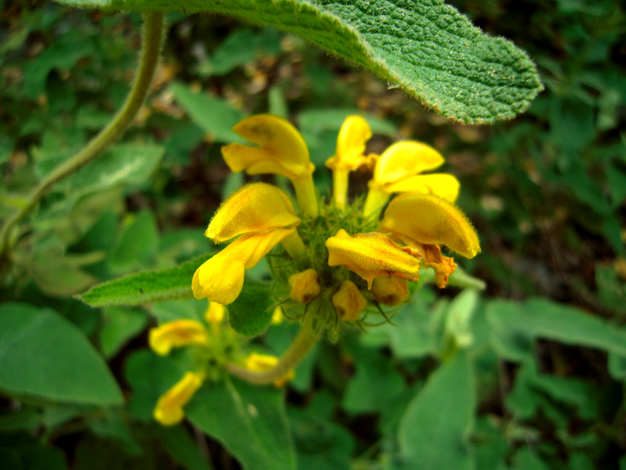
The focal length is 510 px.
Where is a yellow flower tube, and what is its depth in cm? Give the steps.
Location: (274, 155)
Opposite edges: (235, 124), (318, 212)
Size in pixels = √((318 − 235)² + (212 − 124)²) = 121 px
Actual size ≈ 3.0 cm
Distance = focal length × actual size / size in pixels = 510 × 3.0 / 121 = 12.6 cm
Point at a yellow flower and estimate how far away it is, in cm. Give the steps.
Location: (253, 242)
Opposite edges: (199, 298), (281, 191)
Size in pixels = √((281 − 199)² + (298 − 191)²) = 135 px
Actual size ≈ 2.8 cm
Distance = focal length × actual size / size in pixels = 510 × 2.8 / 135 = 10.6 cm
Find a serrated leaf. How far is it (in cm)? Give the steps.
Location: (145, 286)
Opposite edges: (77, 297), (210, 256)
Size in pixels = √((210 − 77)² + (297 − 256)²) = 139 px
Actual size ≈ 2.9 cm
Distance = focal length × actual size / size in pixels = 510 × 2.9 / 139 = 10.6 cm
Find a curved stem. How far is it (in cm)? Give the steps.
Location: (283, 361)
Opposite edges: (244, 379), (318, 336)
Size in pixels = √((318 − 244)² + (379 − 336)²) = 86 px
Actual size ≈ 2.3 cm
Distance = focal length × actual size / size in pixels = 510 × 2.3 / 86 = 13.6 cm
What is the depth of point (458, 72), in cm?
8.5
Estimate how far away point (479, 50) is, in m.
0.09
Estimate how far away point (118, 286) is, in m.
0.10
